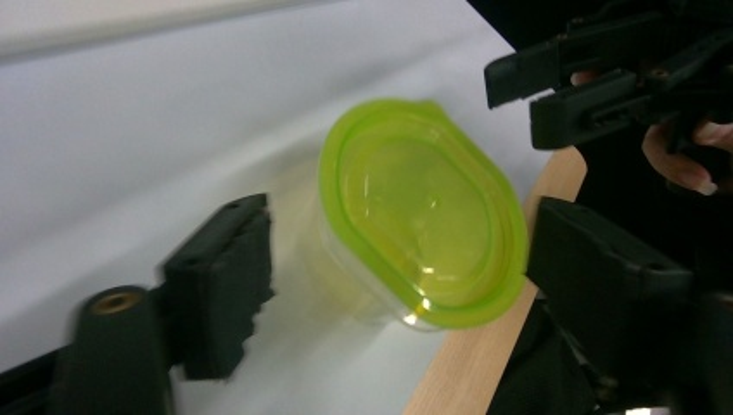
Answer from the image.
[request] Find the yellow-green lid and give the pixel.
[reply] (420, 211)
